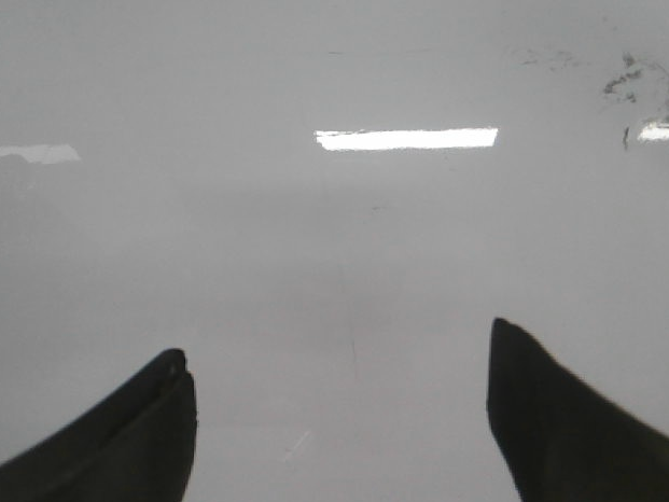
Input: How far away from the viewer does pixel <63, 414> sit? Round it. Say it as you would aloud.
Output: thirty-nine centimetres
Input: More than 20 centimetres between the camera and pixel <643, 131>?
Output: yes
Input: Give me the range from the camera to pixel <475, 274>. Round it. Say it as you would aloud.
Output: thirty-six centimetres
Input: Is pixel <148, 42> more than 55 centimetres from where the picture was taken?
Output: no
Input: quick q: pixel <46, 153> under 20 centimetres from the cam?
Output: no
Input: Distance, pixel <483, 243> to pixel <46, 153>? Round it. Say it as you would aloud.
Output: thirty centimetres
